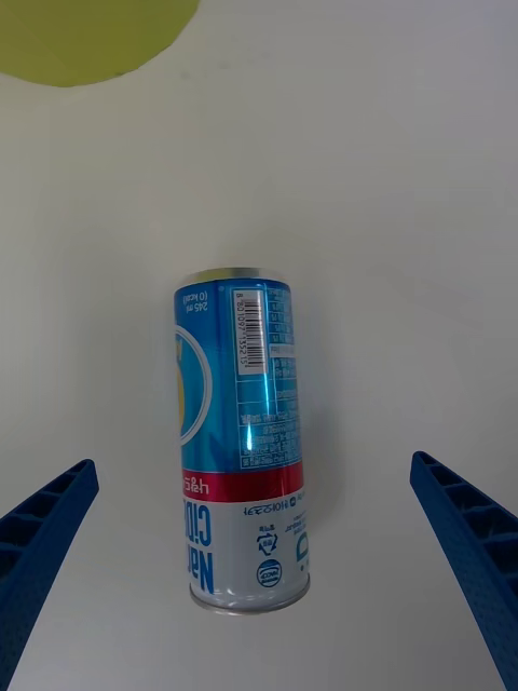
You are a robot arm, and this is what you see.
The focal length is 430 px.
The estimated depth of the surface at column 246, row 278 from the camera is 171 mm.
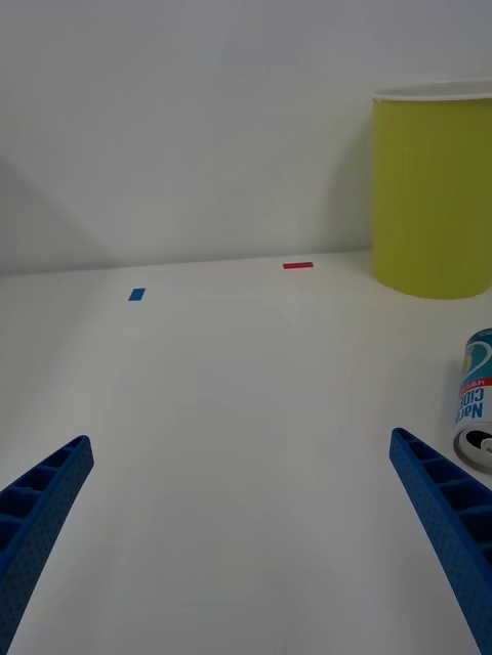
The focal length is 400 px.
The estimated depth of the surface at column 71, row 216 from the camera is 634 mm.
